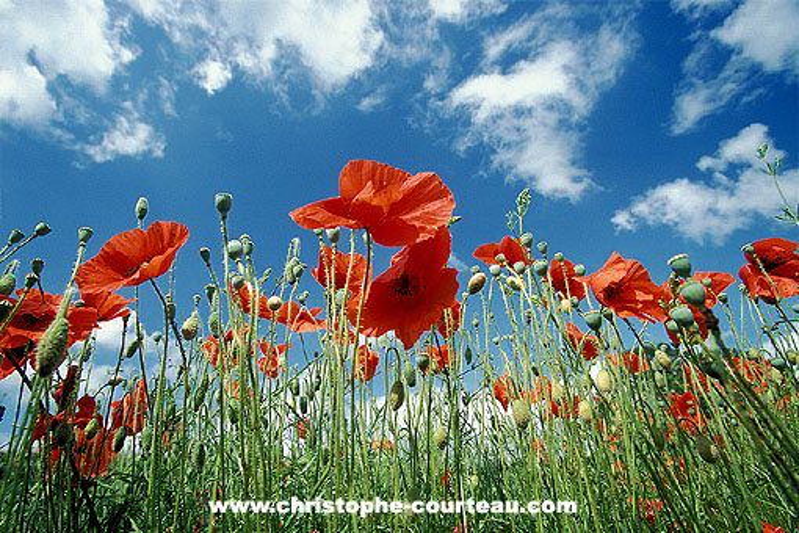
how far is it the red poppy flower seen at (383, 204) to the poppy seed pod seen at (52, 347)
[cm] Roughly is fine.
Roughly 14 cm
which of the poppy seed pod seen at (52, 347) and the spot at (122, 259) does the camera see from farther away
The spot at (122, 259)
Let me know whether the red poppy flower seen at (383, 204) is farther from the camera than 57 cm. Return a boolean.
False
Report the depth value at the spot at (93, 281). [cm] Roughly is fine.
Roughly 31 cm
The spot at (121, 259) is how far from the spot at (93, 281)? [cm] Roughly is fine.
Roughly 2 cm
